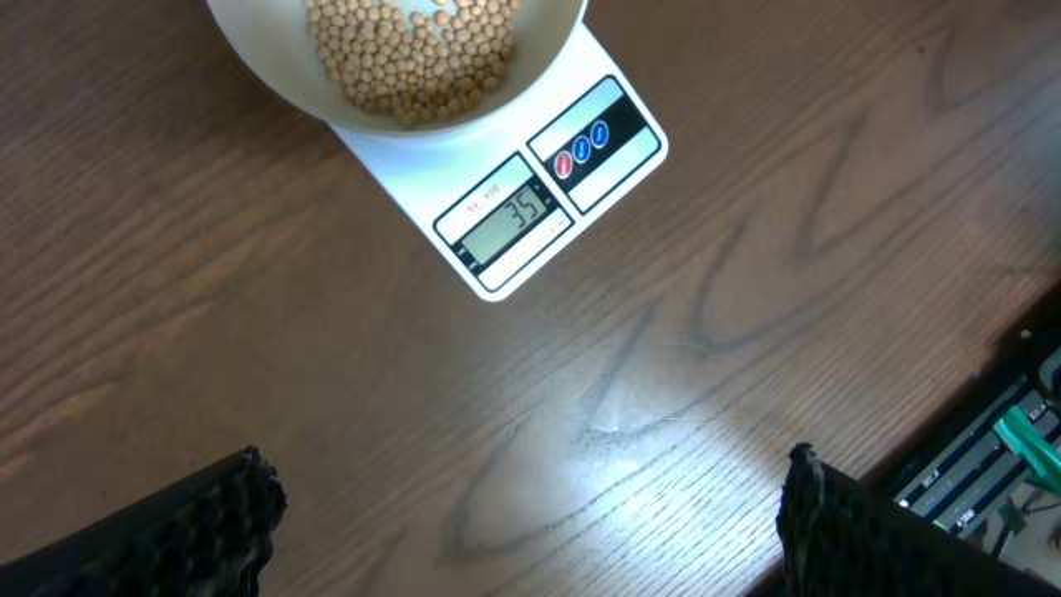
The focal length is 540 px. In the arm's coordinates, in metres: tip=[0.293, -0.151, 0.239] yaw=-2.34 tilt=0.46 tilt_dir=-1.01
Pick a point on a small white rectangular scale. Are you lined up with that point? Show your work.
Small white rectangular scale: at (503, 184)
Spot straight below the gripper: (487, 349)
Error right in the image ≈ 0.008 m
Error up in the image ≈ 0.098 m
Image right, in the arm's axes = (cos(yaw), sin(yaw)) = (cos(-2.34), sin(-2.34)) = (-0.696, -0.718)
Image up, in the arm's axes = (-sin(yaw), cos(yaw)) = (0.718, -0.696)
Move = error right · image right + error up · image up = 0.008 · (-0.696, -0.718) + 0.098 · (0.718, -0.696) = (0.065, -0.074) m
Target = tip + move = (0.293, -0.151) + (0.065, -0.074) = (0.358, -0.225) m
Distance to move = √(0.065² + (-0.074)²) = 0.098 m
Lined up (within 0.02 m)? 0.098 ≥ 0.02, so no
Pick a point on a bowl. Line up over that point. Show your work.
Bowl: at (277, 55)
Spot straight below the gripper: (487, 349)
Error right in the image ≈ -0.101 m
Error up in the image ≈ 0.146 m
Image right, in the arm's axes = (cos(yaw), sin(yaw)) = (cos(-2.34), sin(-2.34)) = (-0.696, -0.718)
Image up, in the arm's axes = (-sin(yaw), cos(yaw)) = (0.718, -0.696)
Move = error right · image right + error up · image up = -0.101 · (-0.696, -0.718) + 0.146 · (0.718, -0.696) = (0.175, -0.029) m
Target = tip + move = (0.293, -0.151) + (0.175, -0.029) = (0.468, -0.180) m
Distance to move = √(0.175² + (-0.029)²) = 0.177 m
Lined up already (within 0.02 m)? 0.177 ≥ 0.02, so no
